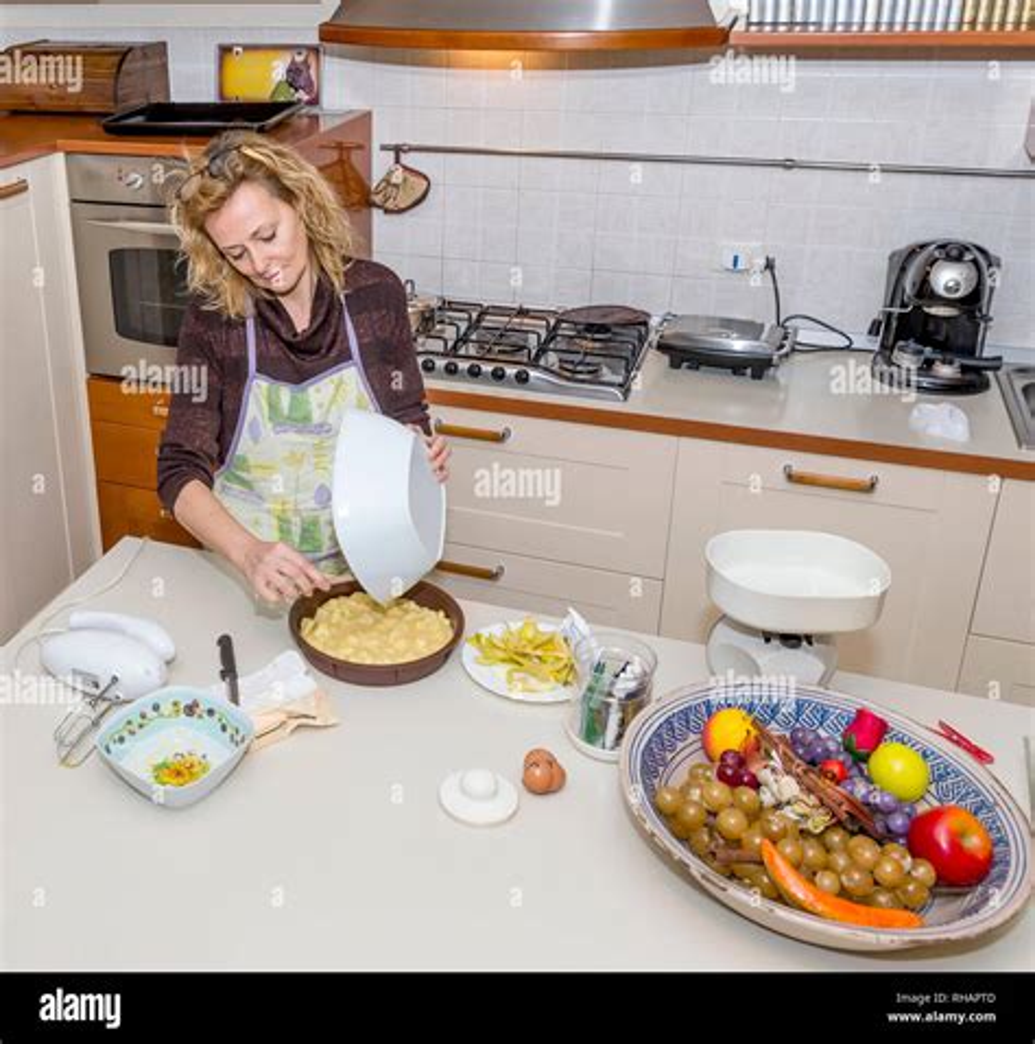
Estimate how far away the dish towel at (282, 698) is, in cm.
139.9
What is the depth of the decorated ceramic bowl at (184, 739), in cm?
130.7
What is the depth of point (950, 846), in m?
1.149
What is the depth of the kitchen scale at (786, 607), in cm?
146.4
